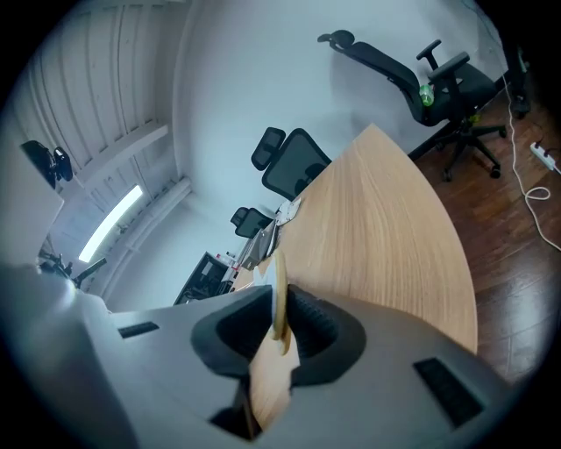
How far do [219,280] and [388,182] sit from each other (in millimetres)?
3179

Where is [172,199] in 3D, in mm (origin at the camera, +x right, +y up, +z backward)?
(-2092, 453, -2144)

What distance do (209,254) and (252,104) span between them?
9.139ft

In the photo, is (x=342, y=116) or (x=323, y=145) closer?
(x=342, y=116)

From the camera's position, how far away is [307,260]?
301 mm

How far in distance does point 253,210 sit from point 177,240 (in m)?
1.865

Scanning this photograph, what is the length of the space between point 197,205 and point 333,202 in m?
3.058

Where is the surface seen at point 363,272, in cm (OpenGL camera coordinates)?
(11.2, -6.7, -15.7)

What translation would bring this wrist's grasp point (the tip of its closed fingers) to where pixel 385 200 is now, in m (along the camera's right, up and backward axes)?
(0.180, 0.090, -0.078)

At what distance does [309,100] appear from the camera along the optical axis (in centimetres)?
89.2

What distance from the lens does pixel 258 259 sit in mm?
657

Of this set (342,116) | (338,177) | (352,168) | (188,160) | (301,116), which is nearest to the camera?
(352,168)

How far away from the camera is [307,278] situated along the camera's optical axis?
0.856ft

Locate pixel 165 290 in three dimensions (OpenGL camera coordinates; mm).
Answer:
(-2226, -1315, -1928)

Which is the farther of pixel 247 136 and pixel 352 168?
pixel 247 136

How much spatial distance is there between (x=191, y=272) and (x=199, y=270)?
174 mm

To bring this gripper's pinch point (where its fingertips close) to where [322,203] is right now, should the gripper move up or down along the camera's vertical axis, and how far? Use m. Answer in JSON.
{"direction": "up", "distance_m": 0.113}

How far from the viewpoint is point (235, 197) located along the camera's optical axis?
224.7 centimetres

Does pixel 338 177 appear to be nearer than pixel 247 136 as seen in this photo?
Yes

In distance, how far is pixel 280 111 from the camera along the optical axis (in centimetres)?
103.7

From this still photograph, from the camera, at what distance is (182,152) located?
5.800 ft

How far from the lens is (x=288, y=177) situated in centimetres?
102.4

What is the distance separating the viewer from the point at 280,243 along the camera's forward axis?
1.786 ft

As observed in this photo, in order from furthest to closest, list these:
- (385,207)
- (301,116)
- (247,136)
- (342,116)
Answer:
(247,136), (301,116), (342,116), (385,207)

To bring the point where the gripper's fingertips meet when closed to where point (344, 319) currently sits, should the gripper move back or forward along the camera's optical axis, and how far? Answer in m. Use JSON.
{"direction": "back", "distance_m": 0.050}

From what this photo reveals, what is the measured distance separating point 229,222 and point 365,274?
9.768 ft

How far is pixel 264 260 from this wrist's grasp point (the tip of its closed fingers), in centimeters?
52.9
